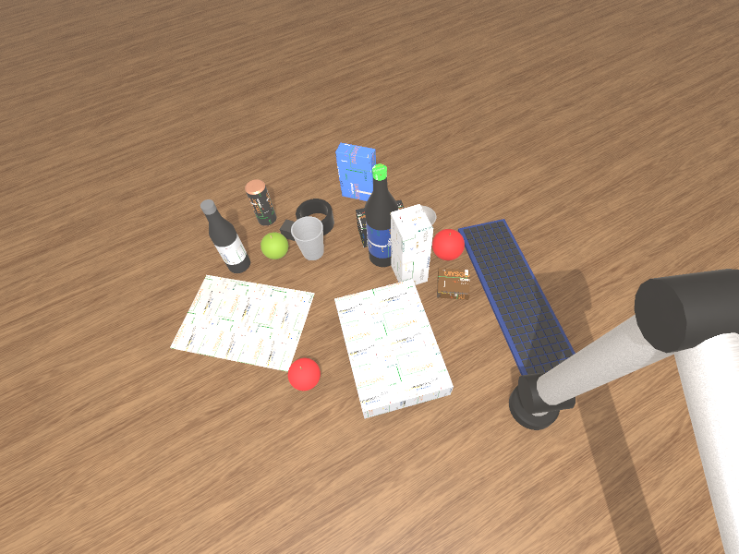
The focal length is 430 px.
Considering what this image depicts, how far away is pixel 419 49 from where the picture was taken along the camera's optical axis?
1.65 m

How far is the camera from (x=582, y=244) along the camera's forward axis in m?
1.11

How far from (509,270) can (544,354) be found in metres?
0.22

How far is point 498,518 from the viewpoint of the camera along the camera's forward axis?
2.587 feet

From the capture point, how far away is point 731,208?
1.15m

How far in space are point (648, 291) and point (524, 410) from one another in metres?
0.51

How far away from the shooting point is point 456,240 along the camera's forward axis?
1.05 metres

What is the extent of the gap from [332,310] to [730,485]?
790 mm

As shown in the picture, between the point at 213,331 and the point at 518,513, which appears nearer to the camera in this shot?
the point at 518,513

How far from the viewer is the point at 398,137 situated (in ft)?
4.51

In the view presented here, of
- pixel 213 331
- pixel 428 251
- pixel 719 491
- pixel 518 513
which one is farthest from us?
pixel 213 331

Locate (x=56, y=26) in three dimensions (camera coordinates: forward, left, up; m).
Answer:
(1.897, 1.386, 1.112)

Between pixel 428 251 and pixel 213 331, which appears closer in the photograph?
pixel 428 251

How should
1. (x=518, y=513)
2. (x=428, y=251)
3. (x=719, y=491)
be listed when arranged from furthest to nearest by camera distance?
1. (x=428, y=251)
2. (x=518, y=513)
3. (x=719, y=491)

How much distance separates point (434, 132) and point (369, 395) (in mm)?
897

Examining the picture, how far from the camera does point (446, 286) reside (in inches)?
40.67

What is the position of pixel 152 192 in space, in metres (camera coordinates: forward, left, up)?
(1.298, 0.657, 0.256)

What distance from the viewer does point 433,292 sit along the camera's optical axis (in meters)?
1.06

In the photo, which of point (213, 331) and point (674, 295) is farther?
point (213, 331)

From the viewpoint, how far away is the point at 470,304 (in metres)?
1.03

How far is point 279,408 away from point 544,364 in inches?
22.83

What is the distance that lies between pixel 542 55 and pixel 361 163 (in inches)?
37.78

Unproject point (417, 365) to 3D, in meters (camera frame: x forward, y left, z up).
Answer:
(0.900, -0.100, -0.185)
